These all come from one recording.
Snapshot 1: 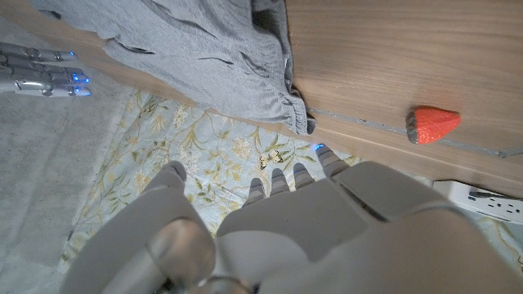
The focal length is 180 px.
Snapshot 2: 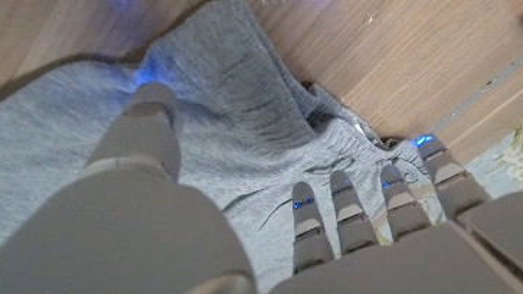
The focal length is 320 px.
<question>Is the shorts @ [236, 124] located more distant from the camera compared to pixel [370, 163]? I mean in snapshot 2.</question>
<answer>no</answer>
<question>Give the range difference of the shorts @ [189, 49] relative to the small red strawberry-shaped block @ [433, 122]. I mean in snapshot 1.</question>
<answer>7.0 centimetres</answer>
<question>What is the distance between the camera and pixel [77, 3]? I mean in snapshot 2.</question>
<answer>14.7 centimetres</answer>
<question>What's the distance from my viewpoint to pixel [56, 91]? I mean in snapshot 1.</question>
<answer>32.4 centimetres</answer>
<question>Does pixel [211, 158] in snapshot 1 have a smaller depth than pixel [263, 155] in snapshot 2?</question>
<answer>no</answer>
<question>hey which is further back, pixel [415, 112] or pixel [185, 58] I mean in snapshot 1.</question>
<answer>pixel [185, 58]</answer>
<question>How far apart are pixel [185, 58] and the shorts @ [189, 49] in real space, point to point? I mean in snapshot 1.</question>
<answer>4.8 centimetres</answer>
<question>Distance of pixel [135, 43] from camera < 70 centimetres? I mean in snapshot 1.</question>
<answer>yes</answer>
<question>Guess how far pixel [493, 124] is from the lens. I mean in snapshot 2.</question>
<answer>43.9 centimetres</answer>
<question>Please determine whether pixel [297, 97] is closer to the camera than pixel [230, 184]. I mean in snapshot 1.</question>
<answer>yes</answer>
